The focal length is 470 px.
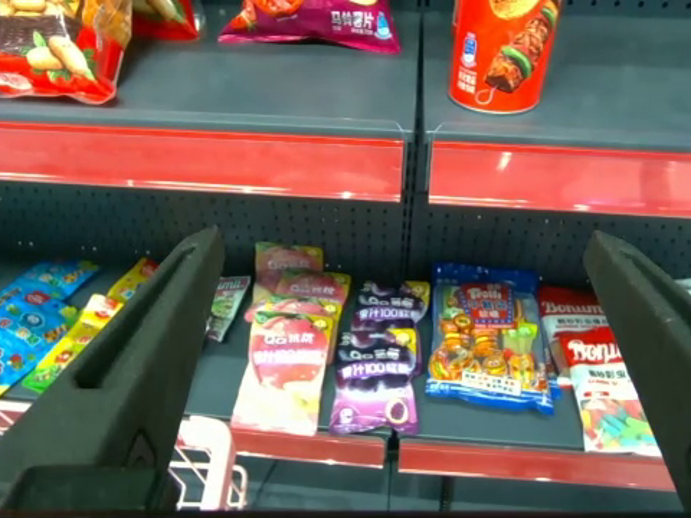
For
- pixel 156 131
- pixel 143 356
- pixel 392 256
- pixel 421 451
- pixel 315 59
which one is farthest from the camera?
pixel 392 256

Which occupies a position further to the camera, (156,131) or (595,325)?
(595,325)

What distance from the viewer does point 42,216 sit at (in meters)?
0.784

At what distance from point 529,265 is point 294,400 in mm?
419

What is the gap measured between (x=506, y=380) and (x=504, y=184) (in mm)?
374

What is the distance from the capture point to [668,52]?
0.407 metres

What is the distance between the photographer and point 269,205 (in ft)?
2.354

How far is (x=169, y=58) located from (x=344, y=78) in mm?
163

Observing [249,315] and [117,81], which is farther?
[249,315]

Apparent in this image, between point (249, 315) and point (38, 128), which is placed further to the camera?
point (249, 315)

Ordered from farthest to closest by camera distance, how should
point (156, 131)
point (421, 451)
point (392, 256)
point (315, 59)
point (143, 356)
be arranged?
1. point (392, 256)
2. point (421, 451)
3. point (315, 59)
4. point (156, 131)
5. point (143, 356)

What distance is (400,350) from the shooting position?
2.123 ft

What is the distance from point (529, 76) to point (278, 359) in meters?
0.462

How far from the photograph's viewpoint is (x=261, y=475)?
0.912 metres

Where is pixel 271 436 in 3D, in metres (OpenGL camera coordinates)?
(-0.092, -0.223, -0.586)

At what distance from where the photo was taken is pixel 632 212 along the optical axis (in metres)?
0.285

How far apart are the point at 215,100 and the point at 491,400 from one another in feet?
1.537

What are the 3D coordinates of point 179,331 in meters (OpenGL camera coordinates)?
(-0.034, -0.015, -0.099)

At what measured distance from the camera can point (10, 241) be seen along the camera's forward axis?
831mm

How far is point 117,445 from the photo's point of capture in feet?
0.238

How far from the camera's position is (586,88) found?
1.130 ft

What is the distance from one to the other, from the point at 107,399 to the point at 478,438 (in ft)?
1.852

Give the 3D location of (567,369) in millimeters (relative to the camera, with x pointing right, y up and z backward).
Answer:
(297, -148, -608)
